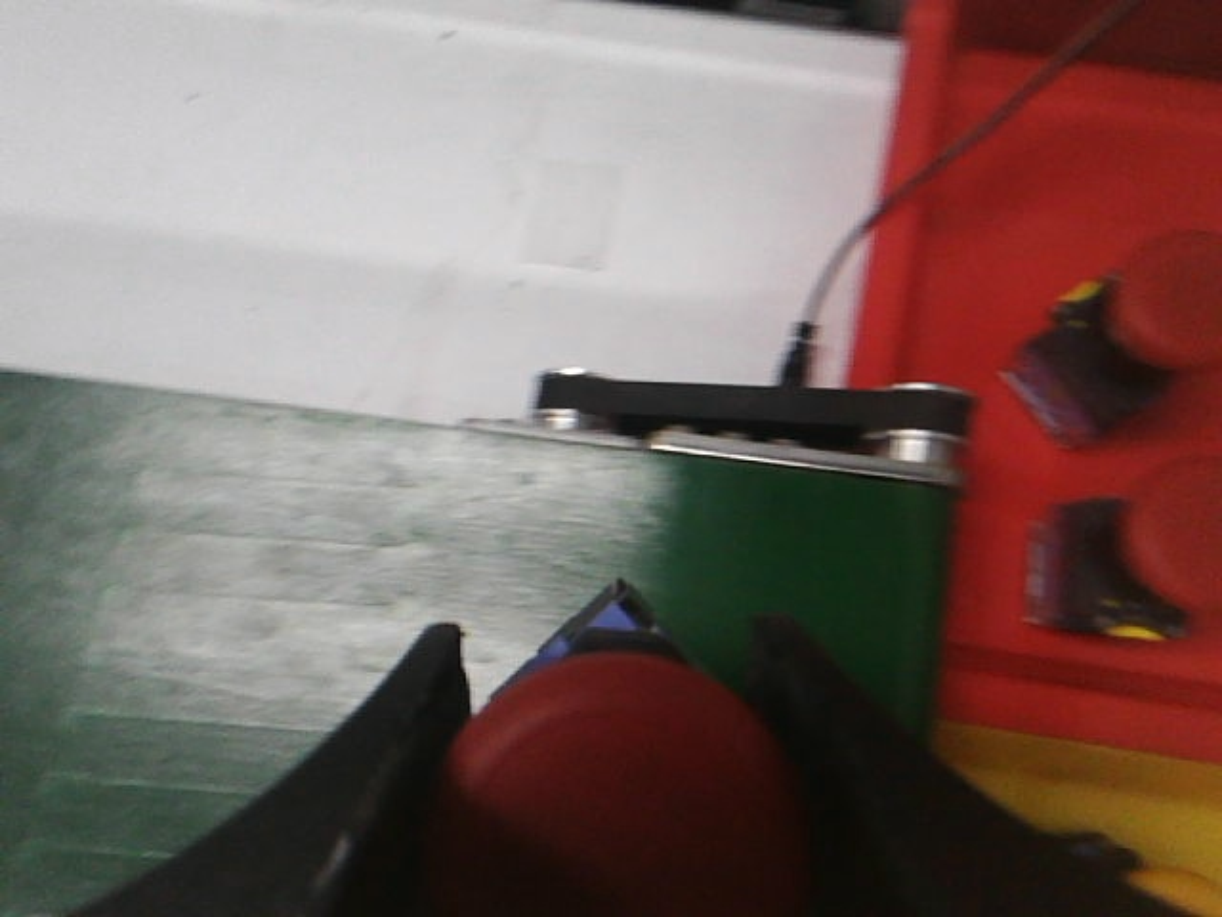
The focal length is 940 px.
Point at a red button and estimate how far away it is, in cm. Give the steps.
Position in the image: (1173, 516)
Edges: (1171, 463), (1171, 600)
Span in the image = 600 - 463 = 137 px
Physical span ~ 3.2 cm
Distance from the camera = focal length * physical span / span in the image = 940 * 3.2 / 137 = 22.0 cm
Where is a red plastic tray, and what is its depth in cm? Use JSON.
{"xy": [1110, 163], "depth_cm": 33.3}
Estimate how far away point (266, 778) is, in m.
0.22
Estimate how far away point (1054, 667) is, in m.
0.28
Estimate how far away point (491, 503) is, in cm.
23.4
